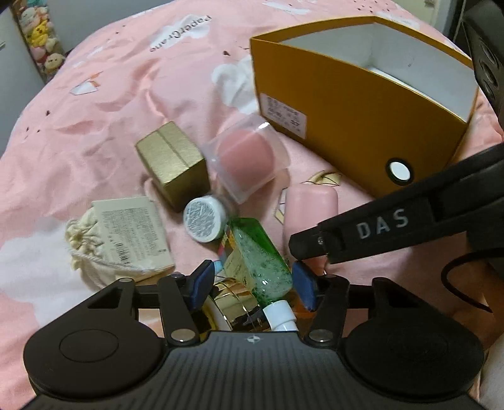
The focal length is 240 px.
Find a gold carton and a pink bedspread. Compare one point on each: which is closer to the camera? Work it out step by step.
Gold carton: pixel (175, 164), depth ≈ 18.5 cm
Pink bedspread: pixel (175, 61), depth ≈ 30.6 cm
Depths: 18.5 < 30.6
Answer: gold carton
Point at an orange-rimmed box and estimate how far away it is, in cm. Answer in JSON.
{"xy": [373, 94], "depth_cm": 14.1}
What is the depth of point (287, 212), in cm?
17.1
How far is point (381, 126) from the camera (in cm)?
15.4
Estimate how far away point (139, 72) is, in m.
0.32
